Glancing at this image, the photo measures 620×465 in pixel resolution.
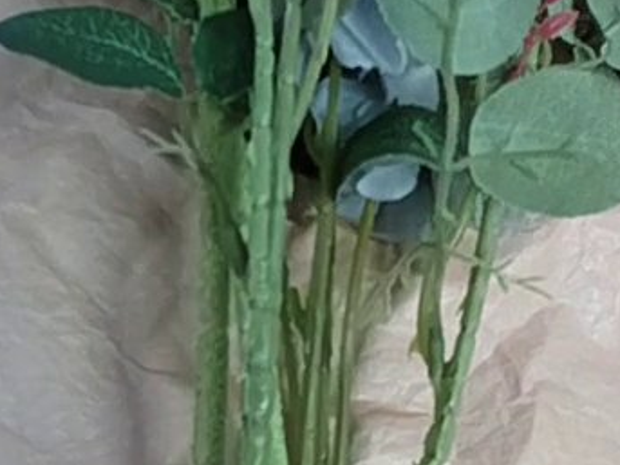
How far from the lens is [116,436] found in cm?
11.4

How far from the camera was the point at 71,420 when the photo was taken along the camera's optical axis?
0.112 metres

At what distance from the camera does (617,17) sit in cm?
18.4

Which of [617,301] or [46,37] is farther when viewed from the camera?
[617,301]

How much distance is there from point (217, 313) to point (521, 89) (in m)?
0.074

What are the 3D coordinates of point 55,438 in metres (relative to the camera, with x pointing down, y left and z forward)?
(0.041, 0.051, 0.109)

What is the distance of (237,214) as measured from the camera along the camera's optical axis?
0.371ft

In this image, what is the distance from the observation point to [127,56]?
114 millimetres

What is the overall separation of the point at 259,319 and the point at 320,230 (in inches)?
1.39

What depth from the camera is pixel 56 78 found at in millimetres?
156

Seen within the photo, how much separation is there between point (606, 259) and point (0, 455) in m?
0.172

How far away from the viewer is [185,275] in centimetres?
14.0

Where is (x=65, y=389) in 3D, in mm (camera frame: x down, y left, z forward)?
(32, 50, 116)

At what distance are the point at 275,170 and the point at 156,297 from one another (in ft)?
0.146

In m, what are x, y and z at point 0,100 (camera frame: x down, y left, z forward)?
(-0.037, 0.083, 0.148)

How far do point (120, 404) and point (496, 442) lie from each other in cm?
8.9

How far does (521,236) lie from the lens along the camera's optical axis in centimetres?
16.8

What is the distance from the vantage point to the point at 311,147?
13.1cm

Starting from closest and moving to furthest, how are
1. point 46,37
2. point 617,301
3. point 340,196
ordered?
point 46,37
point 340,196
point 617,301

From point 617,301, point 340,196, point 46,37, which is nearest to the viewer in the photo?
point 46,37

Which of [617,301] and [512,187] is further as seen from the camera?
[617,301]

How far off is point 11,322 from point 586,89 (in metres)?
0.129

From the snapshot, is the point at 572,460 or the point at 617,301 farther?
the point at 617,301
